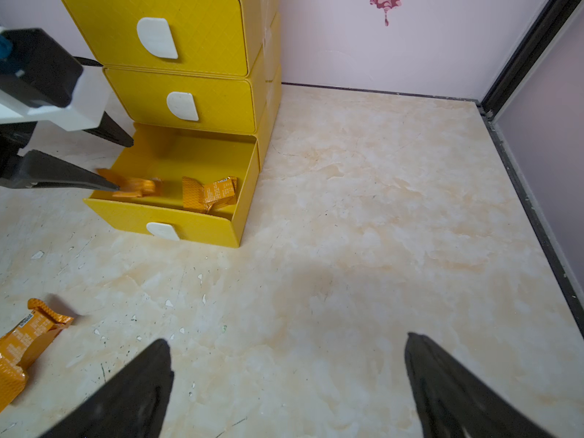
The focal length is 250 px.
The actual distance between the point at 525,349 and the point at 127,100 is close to 56.1 cm.
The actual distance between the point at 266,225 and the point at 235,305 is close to 11.0 cm.
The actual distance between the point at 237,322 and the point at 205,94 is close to 25.7 cm.
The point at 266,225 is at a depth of 35.6 cm.
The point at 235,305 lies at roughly 29.7 cm from the camera.
